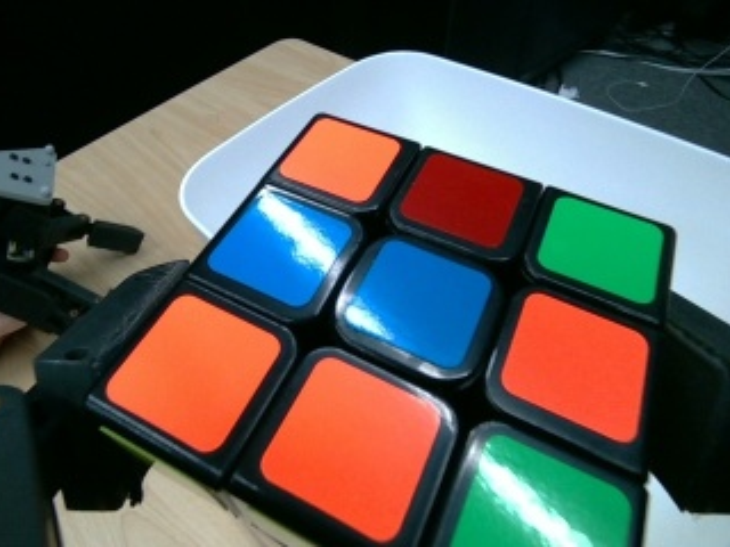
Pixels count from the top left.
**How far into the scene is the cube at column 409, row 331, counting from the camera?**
6.8 centimetres

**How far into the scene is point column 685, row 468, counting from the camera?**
7.4 centimetres

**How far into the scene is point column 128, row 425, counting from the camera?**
6.1 centimetres

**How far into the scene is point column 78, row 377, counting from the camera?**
6.4 centimetres

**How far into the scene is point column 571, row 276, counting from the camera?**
7.4 centimetres

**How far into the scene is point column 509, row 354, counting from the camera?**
6.7 centimetres

